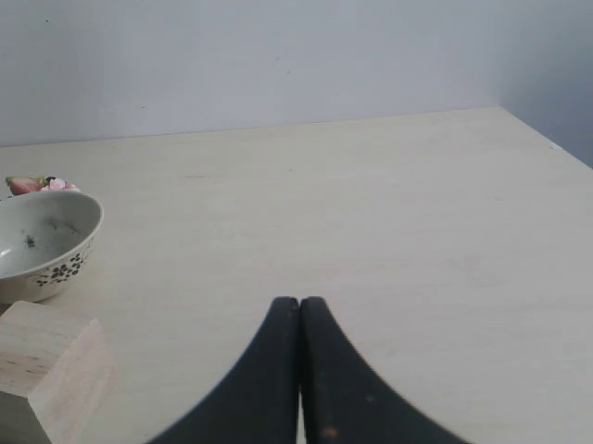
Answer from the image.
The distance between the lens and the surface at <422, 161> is 571 mm.
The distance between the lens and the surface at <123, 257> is 429 mm.
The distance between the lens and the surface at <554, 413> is 281 mm.
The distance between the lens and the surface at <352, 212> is 479 mm.
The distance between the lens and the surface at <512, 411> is 284 mm.
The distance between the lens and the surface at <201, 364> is 321 mm.
